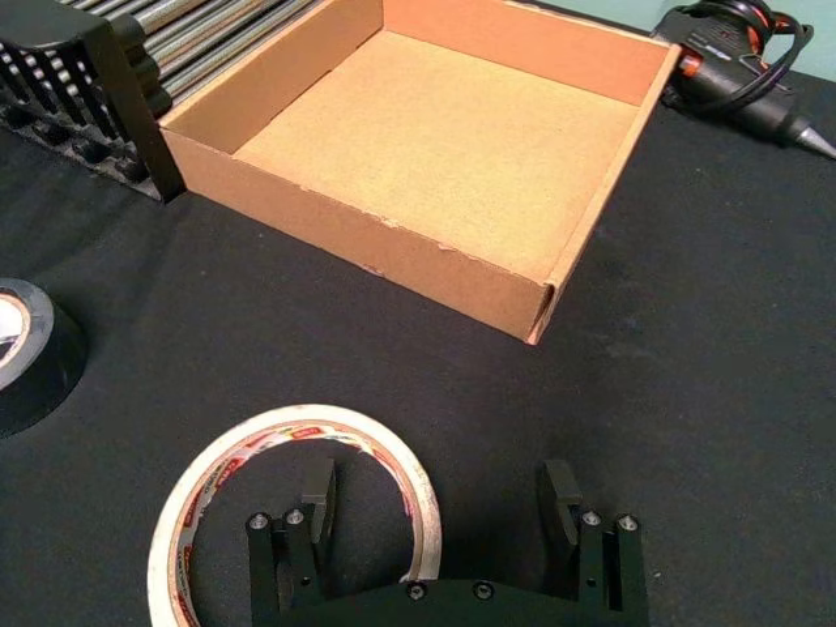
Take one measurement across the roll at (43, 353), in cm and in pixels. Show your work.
Physical size ≈ 4.9 cm
Opposite edges: (43, 290), (43, 417)
Size in the image = 417 − 290 = 127 px
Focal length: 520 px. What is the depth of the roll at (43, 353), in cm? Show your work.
Distance = focal length × physical size / size in the image = 520 × 4.9 / 127 = 20.1 cm
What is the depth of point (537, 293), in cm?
19.0
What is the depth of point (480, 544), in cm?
17.2
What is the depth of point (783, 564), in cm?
16.8
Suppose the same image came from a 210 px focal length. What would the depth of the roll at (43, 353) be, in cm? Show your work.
Distance = focal length × physical size / size in the image = 210 × 4.9 / 127 = 8.1 cm
